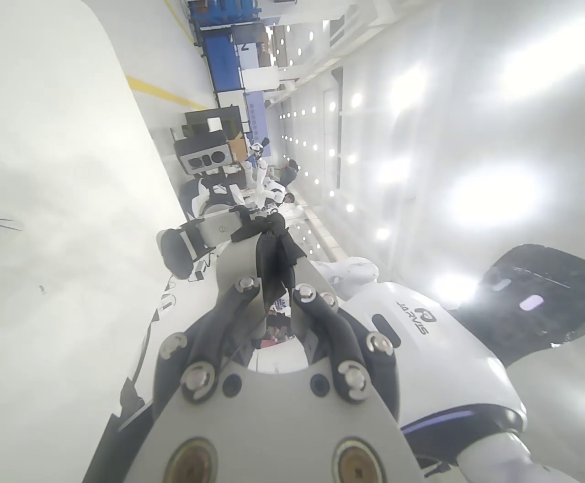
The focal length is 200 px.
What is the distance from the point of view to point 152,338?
4.953 ft

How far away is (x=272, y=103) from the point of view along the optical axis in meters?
6.492

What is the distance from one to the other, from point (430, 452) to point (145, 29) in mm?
3878

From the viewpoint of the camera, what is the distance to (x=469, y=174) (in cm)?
339.5

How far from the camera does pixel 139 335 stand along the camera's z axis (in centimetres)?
40.7

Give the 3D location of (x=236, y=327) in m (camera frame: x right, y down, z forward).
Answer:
(-0.018, 0.034, 0.080)

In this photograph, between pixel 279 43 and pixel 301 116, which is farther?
pixel 301 116

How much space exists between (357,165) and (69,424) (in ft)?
20.671

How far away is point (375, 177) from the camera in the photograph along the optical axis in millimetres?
5138

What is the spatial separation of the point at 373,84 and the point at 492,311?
19.381 ft

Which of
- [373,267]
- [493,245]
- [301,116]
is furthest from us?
[301,116]

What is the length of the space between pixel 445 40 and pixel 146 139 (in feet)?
16.619

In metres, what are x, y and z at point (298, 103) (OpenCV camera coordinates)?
(0.574, -4.530, 6.768)

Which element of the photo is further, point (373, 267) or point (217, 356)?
point (373, 267)

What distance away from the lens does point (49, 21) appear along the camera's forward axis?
343 mm

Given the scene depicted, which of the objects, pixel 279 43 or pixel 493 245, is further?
pixel 279 43

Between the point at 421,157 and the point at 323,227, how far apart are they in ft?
11.366

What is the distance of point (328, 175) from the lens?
6949mm

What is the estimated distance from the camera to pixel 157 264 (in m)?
0.523

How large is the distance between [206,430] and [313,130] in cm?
783.6

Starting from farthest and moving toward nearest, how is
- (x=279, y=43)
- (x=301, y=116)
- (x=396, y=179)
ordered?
(x=301, y=116)
(x=279, y=43)
(x=396, y=179)

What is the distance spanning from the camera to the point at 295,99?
6.758 metres

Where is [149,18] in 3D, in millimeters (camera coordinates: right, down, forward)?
(-1638, -2746, 2530)
